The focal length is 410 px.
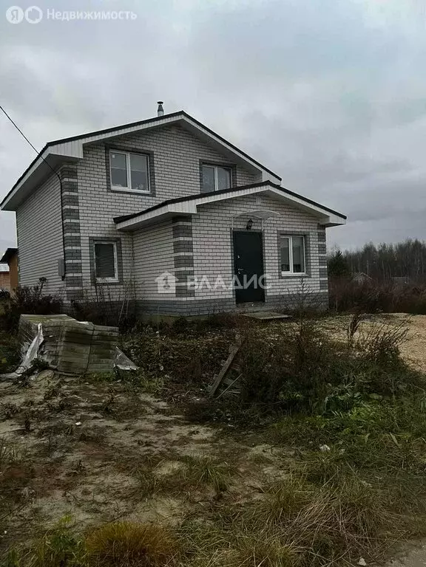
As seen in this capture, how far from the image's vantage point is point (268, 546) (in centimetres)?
216

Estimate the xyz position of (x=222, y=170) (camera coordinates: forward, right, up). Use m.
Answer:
(15.06, 0.34, 4.18)

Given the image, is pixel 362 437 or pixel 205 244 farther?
pixel 205 244

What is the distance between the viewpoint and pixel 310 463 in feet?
10.4

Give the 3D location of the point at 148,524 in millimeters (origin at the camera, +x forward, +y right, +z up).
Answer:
(2363, -374, -1395)

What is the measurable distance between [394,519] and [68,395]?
401 centimetres

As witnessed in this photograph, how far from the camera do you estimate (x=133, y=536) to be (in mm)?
2137

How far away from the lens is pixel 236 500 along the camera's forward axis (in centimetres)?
270

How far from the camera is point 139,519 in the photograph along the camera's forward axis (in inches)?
96.5

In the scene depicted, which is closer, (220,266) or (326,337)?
(326,337)

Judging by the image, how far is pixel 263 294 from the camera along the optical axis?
1243cm

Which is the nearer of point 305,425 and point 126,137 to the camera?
point 305,425

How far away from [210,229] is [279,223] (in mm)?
2548

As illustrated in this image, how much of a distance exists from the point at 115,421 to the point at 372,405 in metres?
2.68

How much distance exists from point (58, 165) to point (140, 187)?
2.55m

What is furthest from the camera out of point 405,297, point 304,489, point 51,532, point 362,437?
point 405,297

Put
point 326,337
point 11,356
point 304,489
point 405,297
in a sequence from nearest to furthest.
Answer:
point 304,489
point 326,337
point 11,356
point 405,297

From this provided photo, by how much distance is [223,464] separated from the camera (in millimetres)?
3188

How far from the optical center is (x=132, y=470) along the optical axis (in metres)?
3.09

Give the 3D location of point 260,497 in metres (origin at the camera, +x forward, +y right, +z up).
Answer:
(2.72, 0.32, -1.43)

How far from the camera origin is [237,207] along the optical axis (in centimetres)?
1175

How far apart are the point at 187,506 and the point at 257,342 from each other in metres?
2.48

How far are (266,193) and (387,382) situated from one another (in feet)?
27.4
